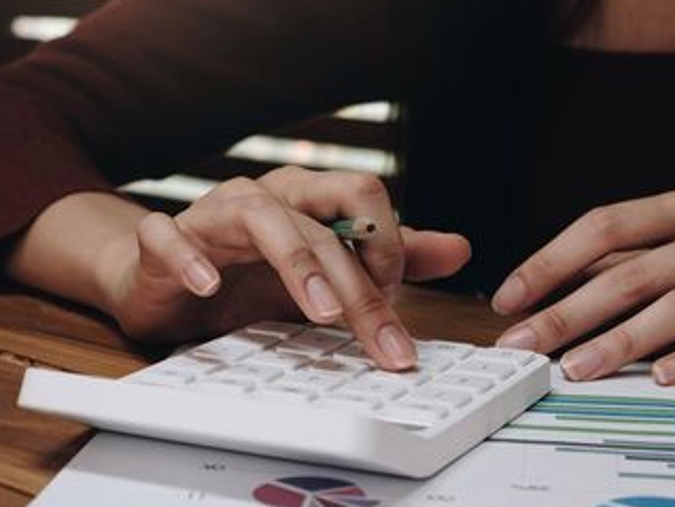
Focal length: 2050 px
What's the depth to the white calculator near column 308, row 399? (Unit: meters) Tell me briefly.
Estimated at 0.745 metres.
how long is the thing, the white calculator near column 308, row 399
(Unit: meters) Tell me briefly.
It comes to about 0.190 metres.
